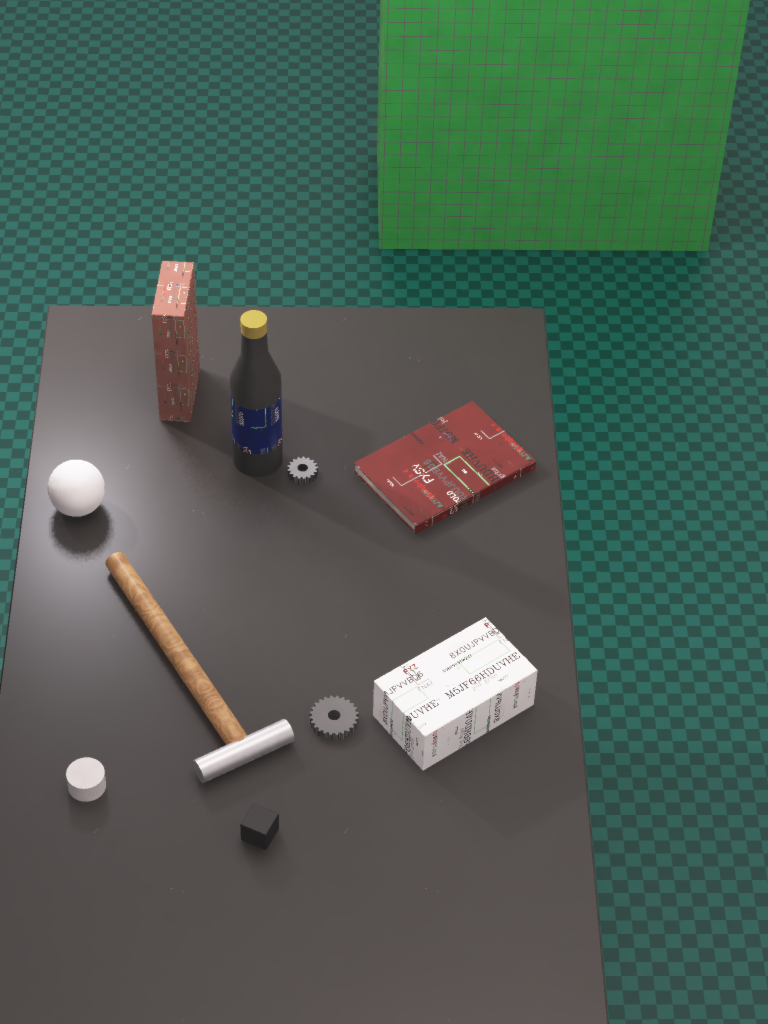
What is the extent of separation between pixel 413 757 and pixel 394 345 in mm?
648

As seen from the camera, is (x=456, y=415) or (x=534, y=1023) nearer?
(x=534, y=1023)

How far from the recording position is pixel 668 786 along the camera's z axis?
10.635 feet

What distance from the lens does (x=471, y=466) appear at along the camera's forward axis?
8.836 ft

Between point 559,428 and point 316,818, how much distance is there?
1.478 meters

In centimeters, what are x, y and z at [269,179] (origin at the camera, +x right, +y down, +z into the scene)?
(-21.2, -61.5, 413.9)

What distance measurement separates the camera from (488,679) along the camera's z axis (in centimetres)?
241.6

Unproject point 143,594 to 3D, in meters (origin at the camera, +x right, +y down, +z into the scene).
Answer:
(-0.272, 0.093, 2.535)

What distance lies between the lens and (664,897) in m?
3.115

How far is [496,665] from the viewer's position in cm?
242.9

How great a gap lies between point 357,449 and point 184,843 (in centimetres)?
60.0

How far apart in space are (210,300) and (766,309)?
3.198 feet

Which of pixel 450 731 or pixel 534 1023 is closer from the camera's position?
pixel 534 1023

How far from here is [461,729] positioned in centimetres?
240.4

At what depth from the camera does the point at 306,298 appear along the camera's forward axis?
12.872 feet

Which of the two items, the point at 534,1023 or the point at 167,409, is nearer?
the point at 534,1023

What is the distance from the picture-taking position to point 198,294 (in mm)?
3925
